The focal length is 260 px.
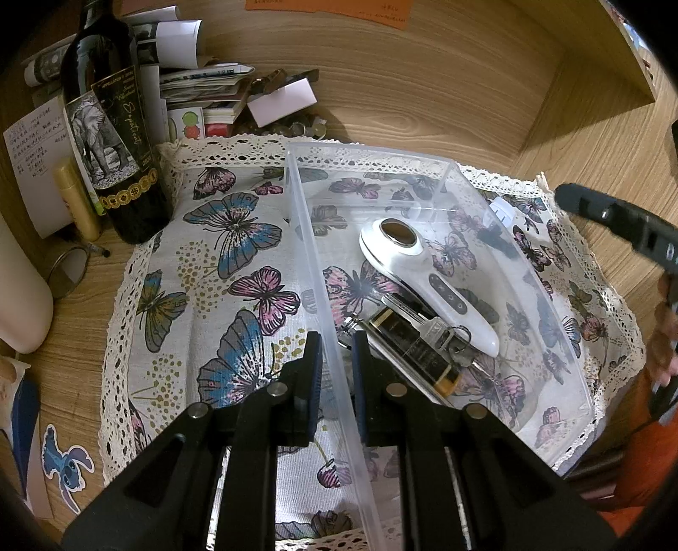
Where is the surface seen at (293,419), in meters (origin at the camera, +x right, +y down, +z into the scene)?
(-0.014, 0.044, 0.069)

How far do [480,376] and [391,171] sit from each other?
0.192 m

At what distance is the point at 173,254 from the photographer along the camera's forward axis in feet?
0.626

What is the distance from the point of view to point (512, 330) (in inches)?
8.12

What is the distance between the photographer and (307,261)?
0.126m

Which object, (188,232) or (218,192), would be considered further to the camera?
(218,192)

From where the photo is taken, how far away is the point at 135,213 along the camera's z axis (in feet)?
0.581

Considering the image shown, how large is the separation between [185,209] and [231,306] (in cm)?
12.8

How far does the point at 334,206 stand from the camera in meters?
0.254

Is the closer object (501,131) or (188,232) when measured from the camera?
(188,232)

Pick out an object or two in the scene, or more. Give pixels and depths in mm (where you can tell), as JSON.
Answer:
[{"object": "dark wine bottle", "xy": [115, 140]}, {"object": "clear plastic bin", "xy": [547, 356]}, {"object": "gold tube", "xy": [76, 199]}, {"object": "butterfly cloth", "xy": [237, 271], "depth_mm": 192}, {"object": "wooden back wall", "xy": [403, 85], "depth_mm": 297}]

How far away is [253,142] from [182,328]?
192 mm

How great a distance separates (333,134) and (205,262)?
26.9cm

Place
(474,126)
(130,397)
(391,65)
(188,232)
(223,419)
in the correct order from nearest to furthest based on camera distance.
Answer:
(223,419)
(130,397)
(188,232)
(391,65)
(474,126)

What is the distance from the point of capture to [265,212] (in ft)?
0.769

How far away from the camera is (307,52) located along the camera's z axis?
0.794ft

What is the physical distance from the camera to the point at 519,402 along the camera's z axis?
0.162 meters

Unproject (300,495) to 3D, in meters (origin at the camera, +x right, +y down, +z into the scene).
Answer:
(-0.022, 0.126, 0.108)
